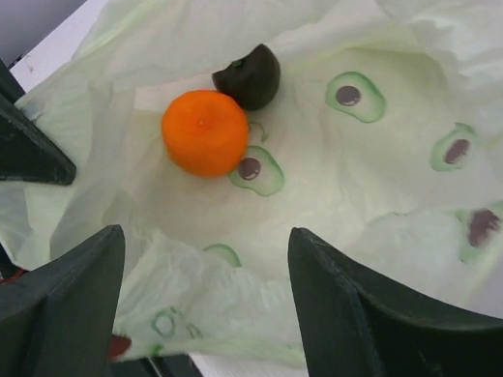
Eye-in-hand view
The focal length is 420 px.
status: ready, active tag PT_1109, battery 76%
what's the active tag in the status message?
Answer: PT_1109
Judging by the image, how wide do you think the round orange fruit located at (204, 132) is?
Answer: 7.7 cm
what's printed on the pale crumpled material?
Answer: it has a print of light green avocado-like shapes with brown centres.
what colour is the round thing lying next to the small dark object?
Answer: bright orange
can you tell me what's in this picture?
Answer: a round orange thing and a small dark object sit on pale, crumpled material with an avocado-like print, with dark gripper fingers at the edges.
